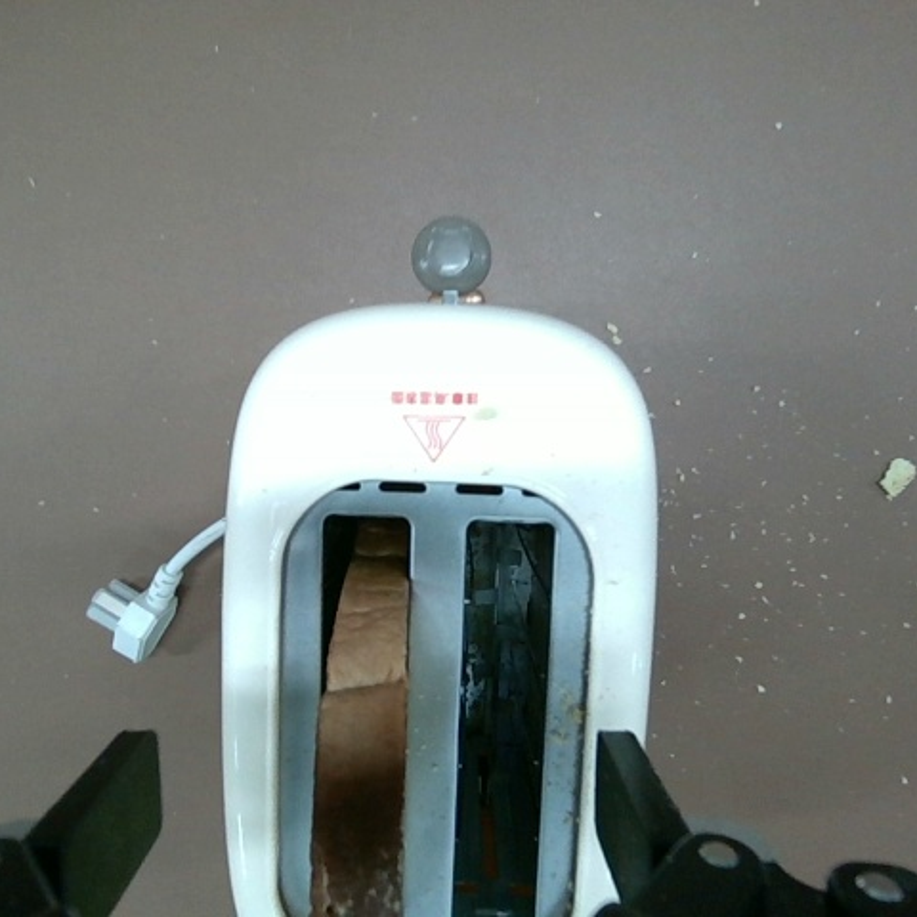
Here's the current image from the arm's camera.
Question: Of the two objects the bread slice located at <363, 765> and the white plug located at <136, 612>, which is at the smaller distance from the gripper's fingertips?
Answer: the bread slice

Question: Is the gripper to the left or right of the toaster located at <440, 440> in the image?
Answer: left

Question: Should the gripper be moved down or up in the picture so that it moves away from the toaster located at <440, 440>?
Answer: down

